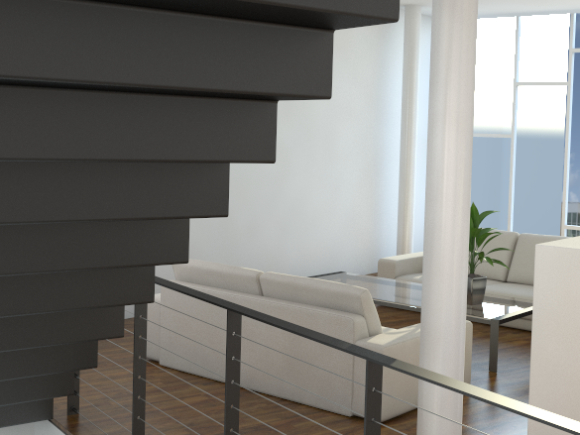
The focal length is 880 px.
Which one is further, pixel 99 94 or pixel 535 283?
pixel 535 283

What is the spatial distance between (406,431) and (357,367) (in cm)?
34

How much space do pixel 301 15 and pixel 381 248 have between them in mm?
6238

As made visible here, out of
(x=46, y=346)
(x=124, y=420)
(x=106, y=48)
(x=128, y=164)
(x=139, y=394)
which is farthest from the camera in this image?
(x=124, y=420)

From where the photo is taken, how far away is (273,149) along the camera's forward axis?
7.63ft

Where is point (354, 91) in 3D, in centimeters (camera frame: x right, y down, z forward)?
(55, -108, 750)

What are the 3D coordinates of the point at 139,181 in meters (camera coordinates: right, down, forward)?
(-0.40, -0.10, 2.40)

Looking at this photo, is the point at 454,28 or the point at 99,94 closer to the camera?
the point at 99,94

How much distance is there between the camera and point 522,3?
7.23m

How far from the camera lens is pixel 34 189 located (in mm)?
2252

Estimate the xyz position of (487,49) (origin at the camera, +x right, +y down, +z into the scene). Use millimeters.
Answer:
(1897, -1623, 8280)

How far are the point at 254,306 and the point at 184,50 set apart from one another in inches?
97.7

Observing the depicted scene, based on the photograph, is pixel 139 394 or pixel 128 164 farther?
pixel 139 394

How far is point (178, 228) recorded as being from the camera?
9.01 ft

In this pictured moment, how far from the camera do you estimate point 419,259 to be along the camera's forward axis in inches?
258

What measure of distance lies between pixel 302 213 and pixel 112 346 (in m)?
2.40

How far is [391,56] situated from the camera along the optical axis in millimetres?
7869

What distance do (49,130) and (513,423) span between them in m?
2.61

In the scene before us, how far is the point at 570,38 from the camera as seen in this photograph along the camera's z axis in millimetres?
7692

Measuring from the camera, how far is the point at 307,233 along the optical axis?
7192mm

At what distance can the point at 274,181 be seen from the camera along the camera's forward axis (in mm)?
6833

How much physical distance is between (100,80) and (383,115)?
6.20m

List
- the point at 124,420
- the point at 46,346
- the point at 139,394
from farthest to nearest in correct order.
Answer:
the point at 124,420, the point at 139,394, the point at 46,346
